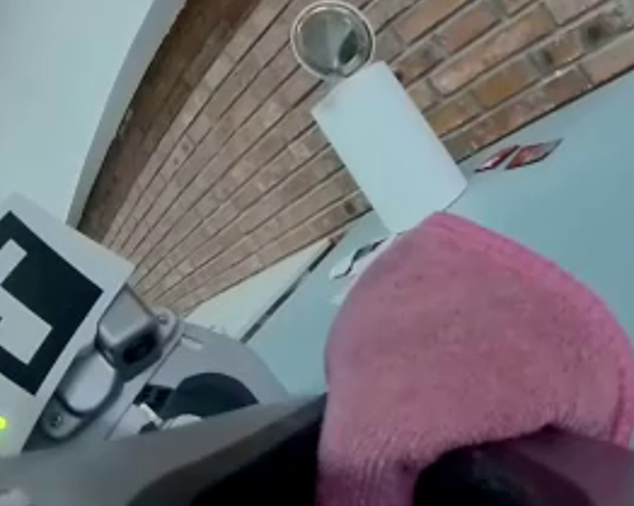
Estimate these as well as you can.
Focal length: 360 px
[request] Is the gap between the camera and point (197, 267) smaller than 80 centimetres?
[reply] Nope.
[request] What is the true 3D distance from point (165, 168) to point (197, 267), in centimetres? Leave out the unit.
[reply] 41.4
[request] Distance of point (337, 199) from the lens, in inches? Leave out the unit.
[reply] 34.8
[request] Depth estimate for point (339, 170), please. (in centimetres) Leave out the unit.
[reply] 83.5
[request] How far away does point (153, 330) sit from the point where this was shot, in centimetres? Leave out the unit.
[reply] 15.7
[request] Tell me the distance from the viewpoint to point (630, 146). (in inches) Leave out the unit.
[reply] 10.1
